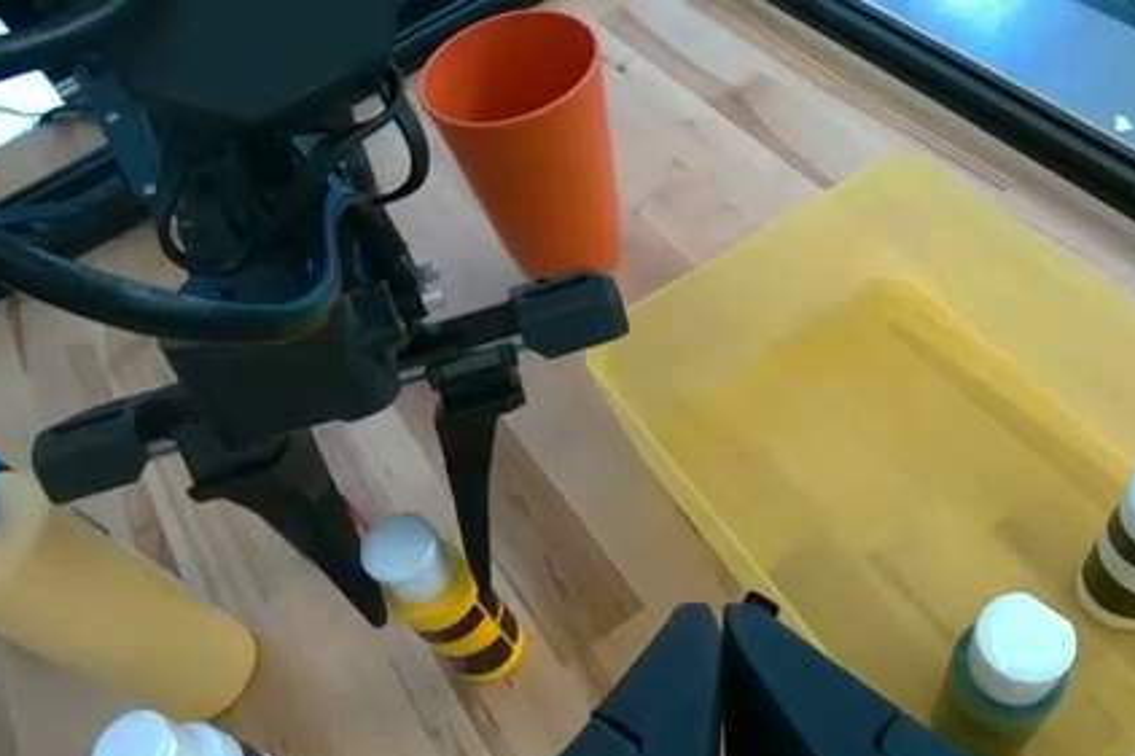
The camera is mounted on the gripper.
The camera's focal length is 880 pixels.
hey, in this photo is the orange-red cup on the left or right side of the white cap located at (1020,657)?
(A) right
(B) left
B

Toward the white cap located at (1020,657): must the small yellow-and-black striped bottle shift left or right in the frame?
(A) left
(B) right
B

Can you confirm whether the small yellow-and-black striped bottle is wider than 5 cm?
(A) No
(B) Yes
A

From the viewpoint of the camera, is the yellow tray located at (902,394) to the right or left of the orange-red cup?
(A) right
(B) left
A

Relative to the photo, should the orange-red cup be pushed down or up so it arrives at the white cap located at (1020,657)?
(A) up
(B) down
B

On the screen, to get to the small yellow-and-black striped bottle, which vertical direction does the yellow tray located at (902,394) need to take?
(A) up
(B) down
B

